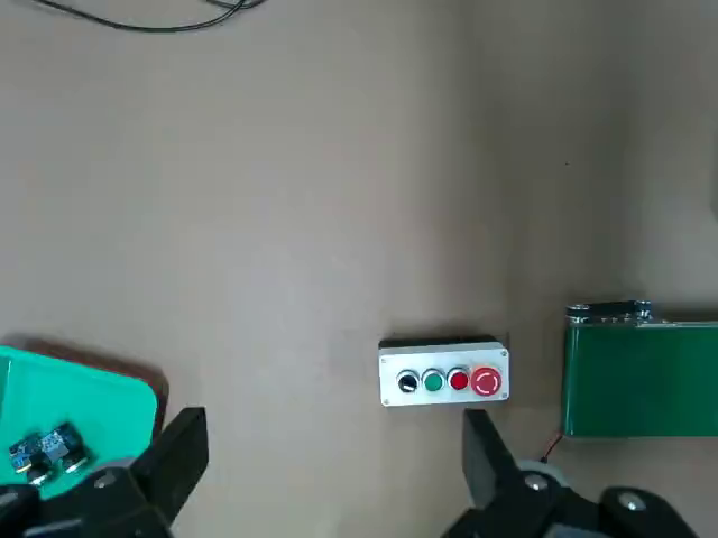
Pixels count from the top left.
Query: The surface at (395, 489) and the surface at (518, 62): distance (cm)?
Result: Roughly 64.4 cm in a straight line.
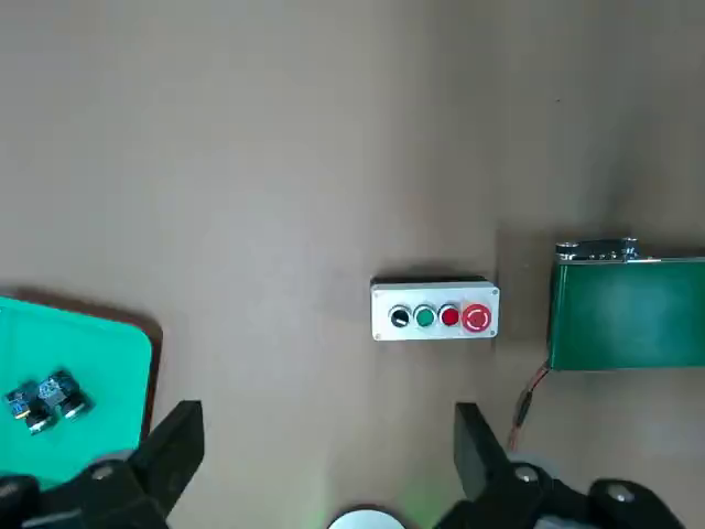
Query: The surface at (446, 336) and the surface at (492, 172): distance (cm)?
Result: Roughly 23.9 cm in a straight line.
